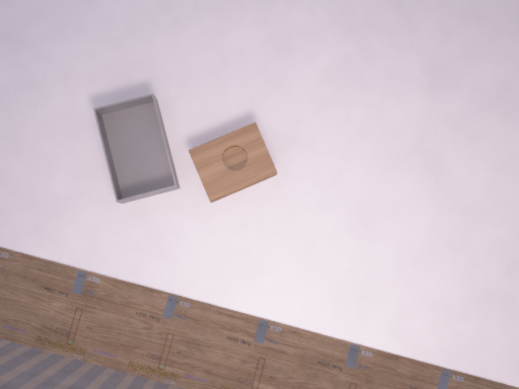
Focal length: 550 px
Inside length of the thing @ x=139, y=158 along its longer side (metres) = 0.114
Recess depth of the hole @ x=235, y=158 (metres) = 0.010
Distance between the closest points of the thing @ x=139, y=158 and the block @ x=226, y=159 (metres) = 0.024
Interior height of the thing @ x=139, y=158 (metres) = 0.029
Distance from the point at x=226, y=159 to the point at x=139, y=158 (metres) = 0.113
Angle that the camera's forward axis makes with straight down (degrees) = 4
